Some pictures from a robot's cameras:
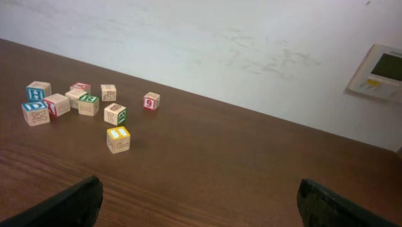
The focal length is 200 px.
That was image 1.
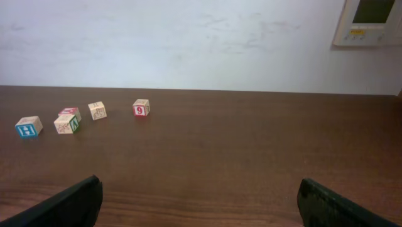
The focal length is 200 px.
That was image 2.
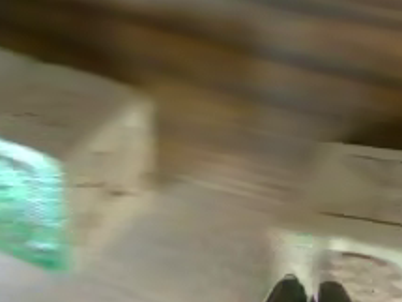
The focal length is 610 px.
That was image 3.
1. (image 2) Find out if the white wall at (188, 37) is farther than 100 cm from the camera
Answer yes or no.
no
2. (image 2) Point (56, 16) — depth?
54.7 cm
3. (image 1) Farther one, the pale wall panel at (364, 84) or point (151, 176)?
the pale wall panel at (364, 84)
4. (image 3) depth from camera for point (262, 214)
14.2 cm
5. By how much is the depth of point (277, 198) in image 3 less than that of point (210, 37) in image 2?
41.8 cm
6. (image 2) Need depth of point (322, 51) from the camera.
55.8 cm
